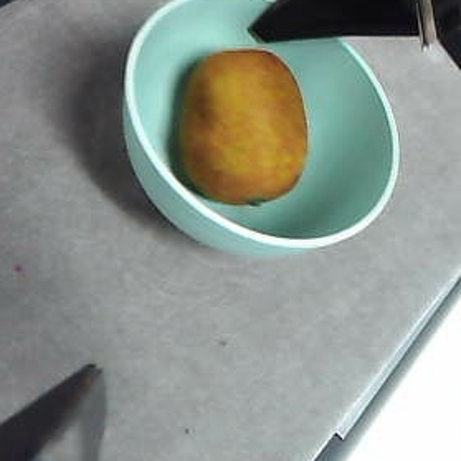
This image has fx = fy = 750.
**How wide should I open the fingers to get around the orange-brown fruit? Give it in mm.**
That'd be about 60 mm.

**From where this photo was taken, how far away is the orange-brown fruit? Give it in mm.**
Close to 321 mm.

